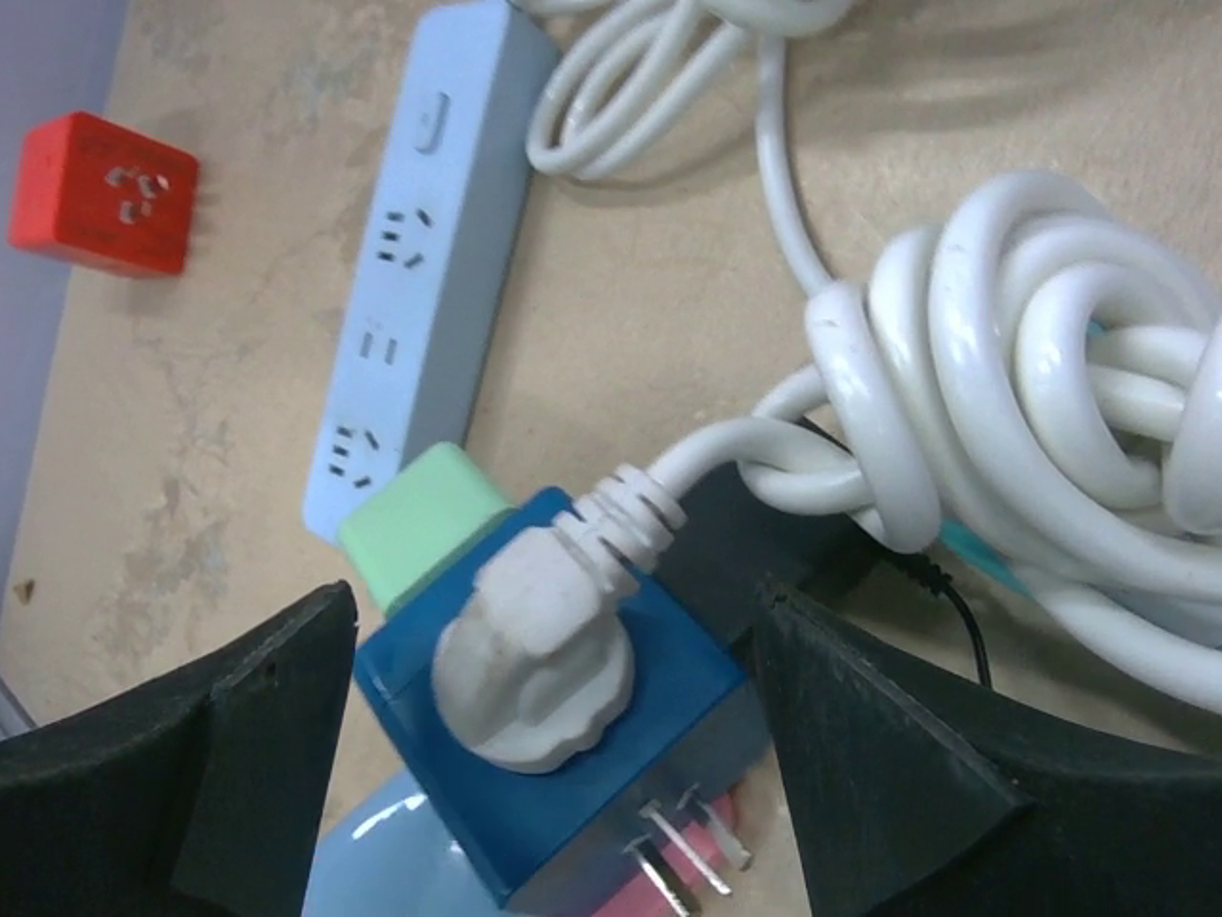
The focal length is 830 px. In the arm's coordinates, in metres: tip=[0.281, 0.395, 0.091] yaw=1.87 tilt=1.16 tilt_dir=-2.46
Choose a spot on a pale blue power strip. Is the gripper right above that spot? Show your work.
Pale blue power strip: at (451, 186)
Spot straight below the gripper: (554, 617)
Offset right in the picture ≈ -0.072 m
Offset up in the picture ≈ 0.128 m
Picture right, in the arm's axes = (cos(yaw), sin(yaw)) = (cos(1.87), sin(1.87)) = (-0.295, 0.956)
Picture up, in the arm's axes = (-sin(yaw), cos(yaw)) = (-0.956, -0.295)
Move = offset right × picture right + offset up × picture up = -0.072 × (-0.295, 0.956) + 0.128 × (-0.956, -0.295) = (-0.101, -0.107) m
New position = tip + move = (0.281, 0.395) + (-0.101, -0.107) = (0.180, 0.288) m
Length of the move = √((-0.101)² + (-0.107)²) = 0.147 m
Lined up (within 0.02 m)? 0.147 ≥ 0.02, so no
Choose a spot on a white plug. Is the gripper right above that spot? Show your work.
White plug: at (535, 654)
Spot straight below the gripper: (554, 617)
Offset right in the picture ≈ 0.014 m, ignoring height (the point only appears left of the landing spot because of the viewpoint)
Offset up in the picture ≈ -0.006 m
Picture right, in the arm's axes = (cos(yaw), sin(yaw)) = (cos(1.87), sin(1.87)) = (-0.295, 0.956)
Picture up, in the arm's axes = (-sin(yaw), cos(yaw)) = (-0.956, -0.295)
Move = offset right × picture right + offset up × picture up = 0.014 × (-0.295, 0.956) + (-0.006) × (-0.956, -0.295) = (0.002, 0.015) m
New position = tip + move = (0.281, 0.395) + (0.002, 0.015) = (0.283, 0.410) m
Length of the move = √(0.002² + 0.015²) = 0.015 m
Lined up (within 0.02 m)? 0.015 < 0.02, so yes
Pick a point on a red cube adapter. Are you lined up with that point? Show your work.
Red cube adapter: at (102, 205)
Spot straight below the gripper: (554, 617)
Offset right in the picture ≈ -0.281 m
Offset up in the picture ≈ 0.189 m
Picture right, in the arm's axes = (cos(yaw), sin(yaw)) = (cos(1.87), sin(1.87)) = (-0.295, 0.956)
Picture up, in the arm's axes = (-sin(yaw), cos(yaw)) = (-0.956, -0.295)
Move = offset right × picture right + offset up × picture up = -0.281 × (-0.295, 0.956) + 0.189 × (-0.956, -0.295) = (-0.098, -0.324) m
New position = tip + move = (0.281, 0.395) + (-0.098, -0.324) = (0.183, 0.071) m
Length of the move = √((-0.098)² + (-0.324)²) = 0.338 m
Lined up (within 0.02 m)? 0.338 ≥ 0.02, so no
